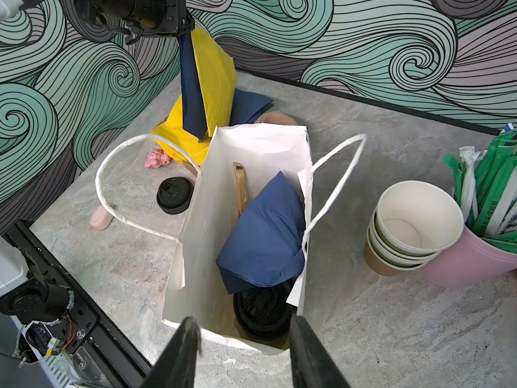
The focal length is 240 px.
Q: So in this frame, is the gripper off to the left or the right of the crumpled navy napkin at 263,233?
(1) left (2) right
A: 1
Q: Moving the thin wooden stick at 239,187 horizontally to reach the paper cups at 418,225: right or left?
(1) right (2) left
A: 1
Q: From the gripper, is the pink straw cup at 470,262 toward the left or right edge of the image?
(1) right (2) left
A: 1
Q: Quick one: in the image, is the thin wooden stick at 239,187 down or up from the pink straw cup at 470,262?
(1) up (2) down
A: 1
Q: Does a forward translation of 40 cm leave the gripper's fingertips short of the point level with the crumpled navy napkin at 263,233?
(1) Yes (2) No
A: 2
